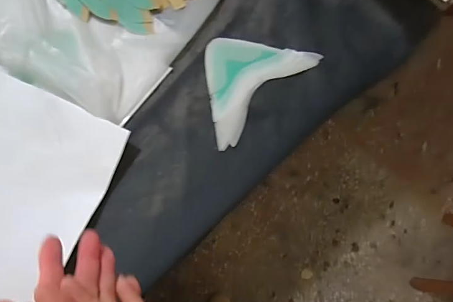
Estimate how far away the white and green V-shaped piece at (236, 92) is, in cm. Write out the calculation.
Opposite edges: (219, 151), (319, 54)
Physical size ≈ 19.8 cm
Apparent size = √((319 - 219)² + (151 - 54)²) = 139 px
Focal length ≈ 360 px
Distance = focal length · physical size / apparent size = 360 · 19.8 / 139 = 51.3 cm
